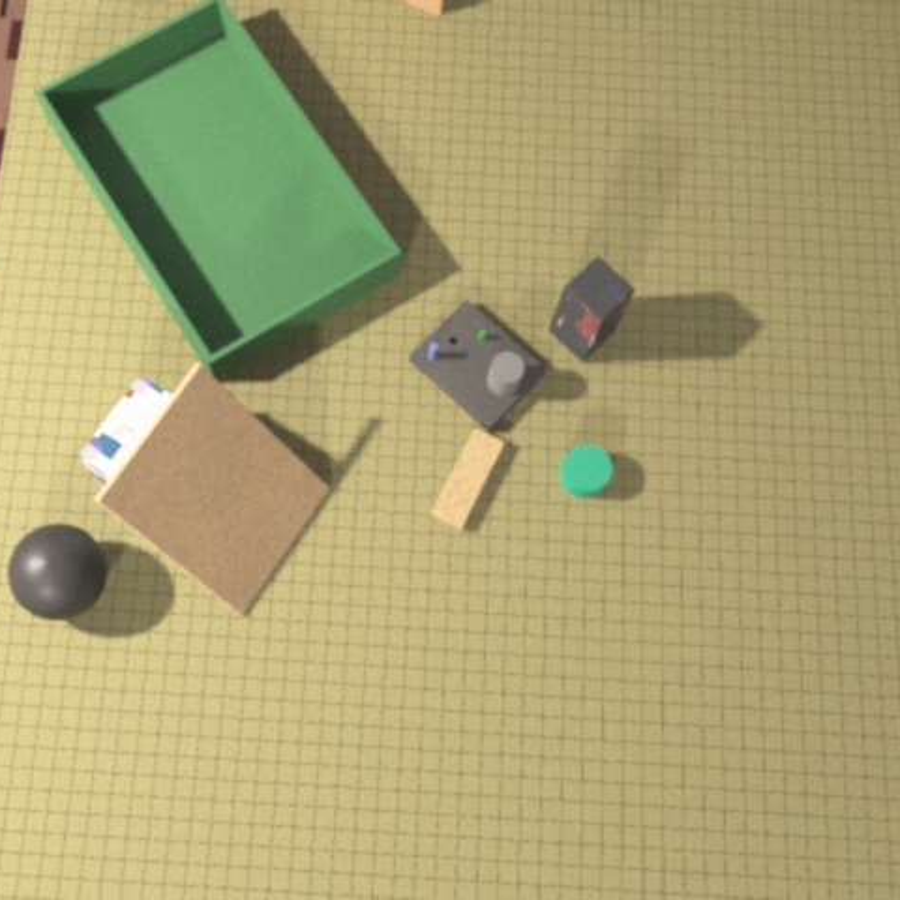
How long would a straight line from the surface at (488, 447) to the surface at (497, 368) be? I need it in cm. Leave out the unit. 5.9
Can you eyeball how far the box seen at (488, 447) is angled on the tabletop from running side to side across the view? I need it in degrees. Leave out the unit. 64
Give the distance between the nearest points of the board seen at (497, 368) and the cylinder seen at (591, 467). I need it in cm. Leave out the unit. 5.5
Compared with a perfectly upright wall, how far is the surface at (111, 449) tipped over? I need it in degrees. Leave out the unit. 90
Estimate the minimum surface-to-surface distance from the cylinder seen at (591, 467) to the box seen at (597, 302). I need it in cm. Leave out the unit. 7.1
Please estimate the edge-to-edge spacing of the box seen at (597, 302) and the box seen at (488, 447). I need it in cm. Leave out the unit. 9.0
